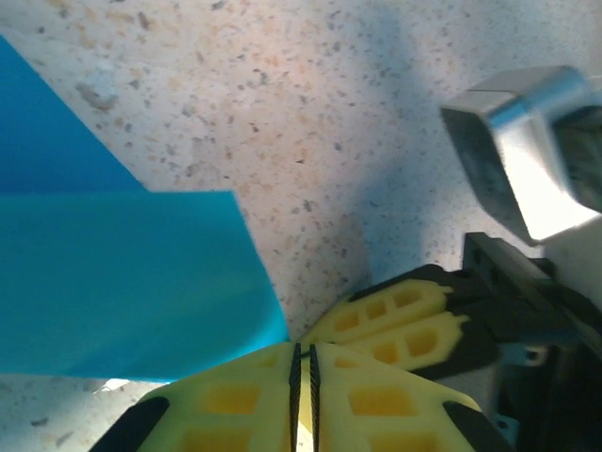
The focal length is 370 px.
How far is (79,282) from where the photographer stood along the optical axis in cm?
8.3

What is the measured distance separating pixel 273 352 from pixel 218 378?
15mm

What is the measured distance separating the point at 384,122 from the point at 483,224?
0.14 metres

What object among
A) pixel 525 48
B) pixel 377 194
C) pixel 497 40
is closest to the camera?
pixel 377 194

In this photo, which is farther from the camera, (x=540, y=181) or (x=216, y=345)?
(x=216, y=345)

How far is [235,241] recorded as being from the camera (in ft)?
0.36

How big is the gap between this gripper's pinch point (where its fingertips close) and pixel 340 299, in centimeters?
6.1

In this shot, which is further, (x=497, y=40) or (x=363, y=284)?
(x=497, y=40)

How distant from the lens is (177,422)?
2.23 inches

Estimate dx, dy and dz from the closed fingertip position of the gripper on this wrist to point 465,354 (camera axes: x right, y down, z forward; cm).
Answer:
(4.3, 0.0, 0.4)

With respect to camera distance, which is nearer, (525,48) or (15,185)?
(15,185)

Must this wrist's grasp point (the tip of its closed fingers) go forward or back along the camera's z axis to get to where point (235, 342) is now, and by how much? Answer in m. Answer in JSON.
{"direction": "forward", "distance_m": 0.023}

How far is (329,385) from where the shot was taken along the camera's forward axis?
6.8 centimetres

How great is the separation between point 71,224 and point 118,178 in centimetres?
1.5

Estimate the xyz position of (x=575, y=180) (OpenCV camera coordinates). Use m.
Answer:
(0.064, -0.011, 0.085)

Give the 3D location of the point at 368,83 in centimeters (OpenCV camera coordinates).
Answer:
(2.7, -5.7, 14.6)

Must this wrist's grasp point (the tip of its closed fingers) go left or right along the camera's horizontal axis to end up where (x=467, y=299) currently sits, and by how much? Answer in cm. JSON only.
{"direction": "right", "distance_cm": 5.3}

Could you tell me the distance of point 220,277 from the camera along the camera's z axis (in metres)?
0.11

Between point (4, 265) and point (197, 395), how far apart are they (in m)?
0.05

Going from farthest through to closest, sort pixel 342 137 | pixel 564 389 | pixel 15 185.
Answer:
pixel 342 137
pixel 564 389
pixel 15 185

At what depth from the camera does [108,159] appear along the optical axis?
8.5cm

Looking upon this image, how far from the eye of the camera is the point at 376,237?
0.537 feet

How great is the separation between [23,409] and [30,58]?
75 mm

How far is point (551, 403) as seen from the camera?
10.1 cm

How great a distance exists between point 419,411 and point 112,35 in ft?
0.33

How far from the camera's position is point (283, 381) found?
69 mm

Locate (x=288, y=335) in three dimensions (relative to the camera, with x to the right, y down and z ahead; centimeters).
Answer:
(-0.5, 4.0, 13.3)
